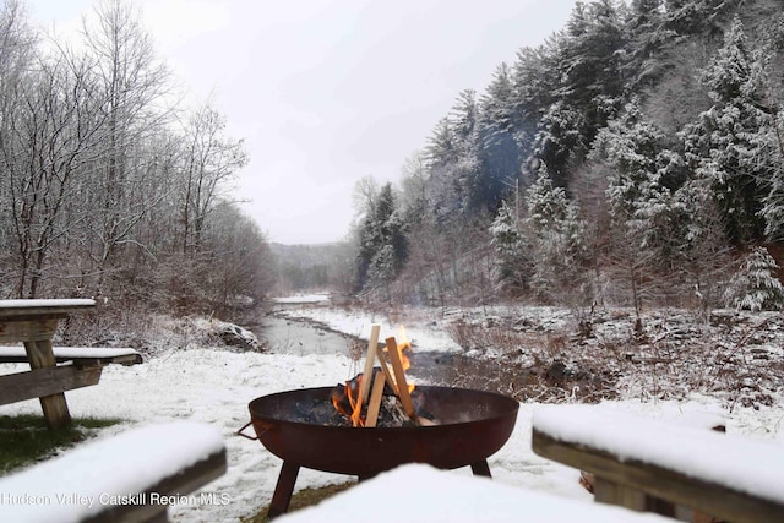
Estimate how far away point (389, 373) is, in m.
3.133
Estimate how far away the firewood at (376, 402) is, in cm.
300.1
